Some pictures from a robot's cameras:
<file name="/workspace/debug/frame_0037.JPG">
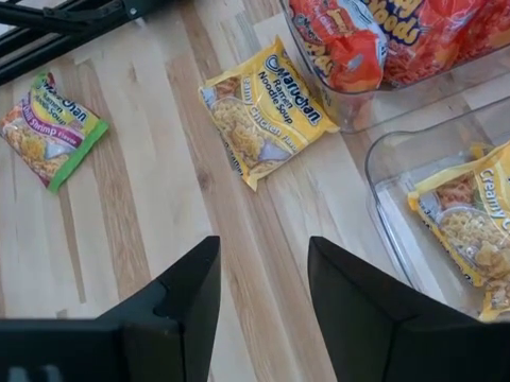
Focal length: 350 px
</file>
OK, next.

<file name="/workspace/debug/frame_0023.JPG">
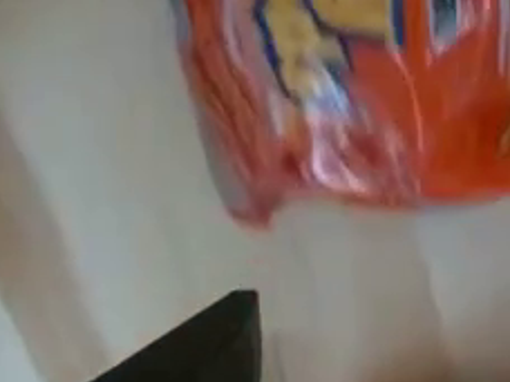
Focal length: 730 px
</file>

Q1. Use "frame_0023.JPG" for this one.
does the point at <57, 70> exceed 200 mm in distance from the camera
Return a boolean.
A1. True

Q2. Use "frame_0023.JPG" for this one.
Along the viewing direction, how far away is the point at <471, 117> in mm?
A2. The camera is separated from the point at <471, 117> by 166 mm.

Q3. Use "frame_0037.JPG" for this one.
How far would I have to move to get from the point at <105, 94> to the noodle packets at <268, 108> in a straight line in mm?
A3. The Euclidean distance from the point at <105, 94> to the noodle packets at <268, 108> measures 253 mm.

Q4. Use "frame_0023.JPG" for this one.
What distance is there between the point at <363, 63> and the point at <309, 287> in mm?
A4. From the point at <363, 63> to the point at <309, 287> it is 123 mm.

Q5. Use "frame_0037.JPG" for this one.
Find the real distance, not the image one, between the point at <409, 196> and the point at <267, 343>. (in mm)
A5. The distance separating the point at <409, 196> and the point at <267, 343> is roughly 207 mm.

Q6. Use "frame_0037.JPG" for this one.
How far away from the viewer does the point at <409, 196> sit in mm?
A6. Measured from the camera, the point at <409, 196> is 351 mm away.

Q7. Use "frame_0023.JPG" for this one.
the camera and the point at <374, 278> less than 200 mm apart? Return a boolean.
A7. False

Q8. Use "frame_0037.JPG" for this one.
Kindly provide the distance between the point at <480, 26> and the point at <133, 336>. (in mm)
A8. Going straight from the point at <480, 26> to the point at <133, 336> covers 400 mm.

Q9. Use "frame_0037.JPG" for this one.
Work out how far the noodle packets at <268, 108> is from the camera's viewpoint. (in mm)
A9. Seen from the camera, the noodle packets at <268, 108> lies at a depth of 376 mm.

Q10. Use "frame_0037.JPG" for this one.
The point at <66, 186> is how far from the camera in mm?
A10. The distance from the camera to the point at <66, 186> is 447 mm.

